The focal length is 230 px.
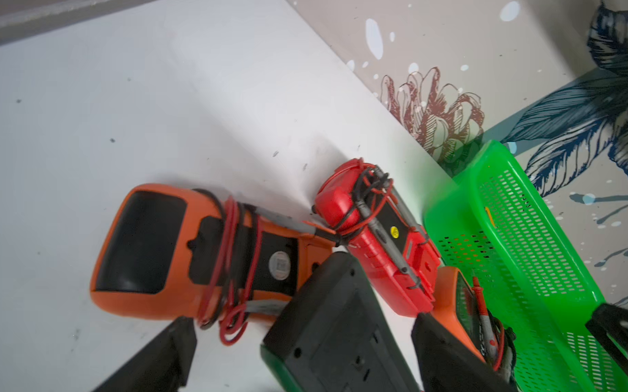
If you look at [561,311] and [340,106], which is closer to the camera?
[340,106]

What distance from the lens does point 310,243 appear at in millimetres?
205

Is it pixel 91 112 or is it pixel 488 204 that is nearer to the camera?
pixel 91 112

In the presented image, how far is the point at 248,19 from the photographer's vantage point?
325mm

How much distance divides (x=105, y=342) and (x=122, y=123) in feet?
0.50

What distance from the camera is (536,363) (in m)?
0.32

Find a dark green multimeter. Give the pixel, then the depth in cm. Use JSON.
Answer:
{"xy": [335, 342], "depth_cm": 14.7}

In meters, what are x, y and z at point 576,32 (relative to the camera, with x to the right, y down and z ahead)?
(0.384, -0.225, 0.351)

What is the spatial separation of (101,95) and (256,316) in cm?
21.1

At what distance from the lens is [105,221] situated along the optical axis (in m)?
0.16

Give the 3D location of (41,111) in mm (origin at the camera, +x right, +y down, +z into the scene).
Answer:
(-200, -58, 159)

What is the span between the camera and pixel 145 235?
131mm

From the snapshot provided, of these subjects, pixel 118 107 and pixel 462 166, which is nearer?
pixel 118 107

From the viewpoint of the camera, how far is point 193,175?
20.4 cm

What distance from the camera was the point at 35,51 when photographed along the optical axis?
0.17m

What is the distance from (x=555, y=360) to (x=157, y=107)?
0.52 metres

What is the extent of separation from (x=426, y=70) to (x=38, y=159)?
0.53 m

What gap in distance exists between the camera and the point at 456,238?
33.4cm
